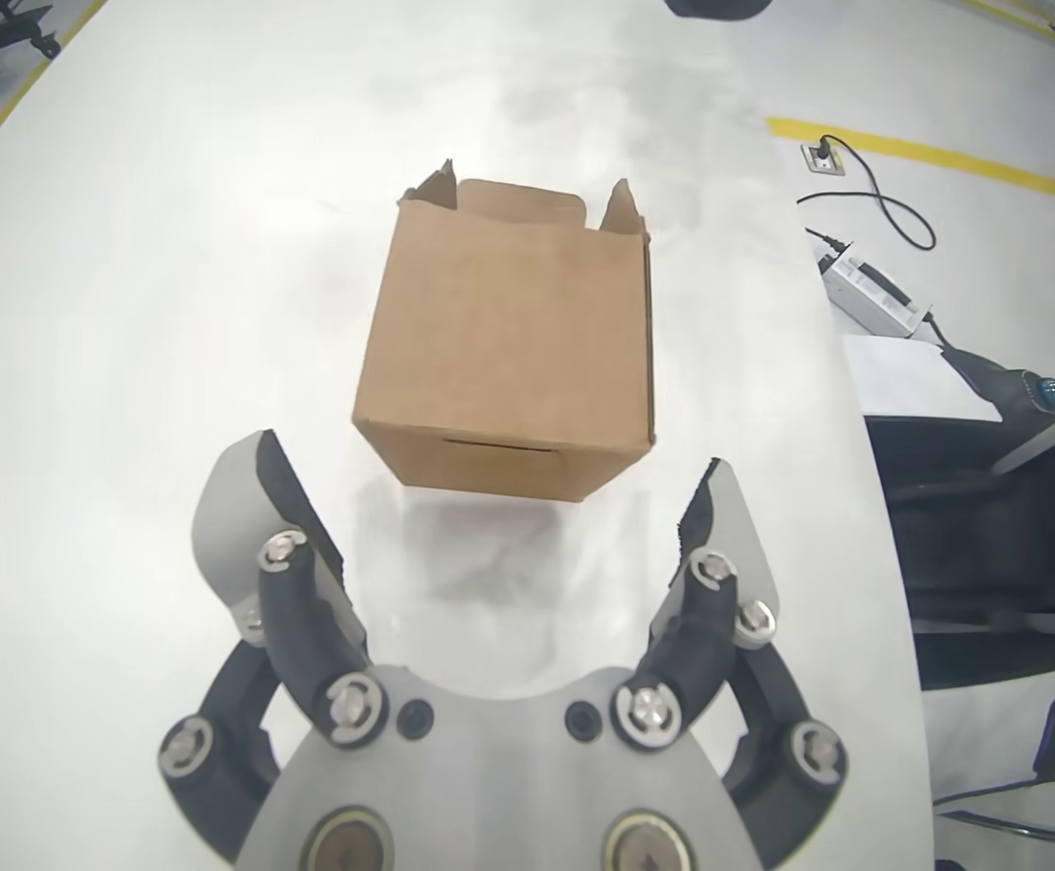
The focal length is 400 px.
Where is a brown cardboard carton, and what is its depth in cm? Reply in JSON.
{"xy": [507, 367], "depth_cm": 10.8}
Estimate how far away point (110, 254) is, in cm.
21.0
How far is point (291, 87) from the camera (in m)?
0.263
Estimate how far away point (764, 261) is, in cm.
23.8
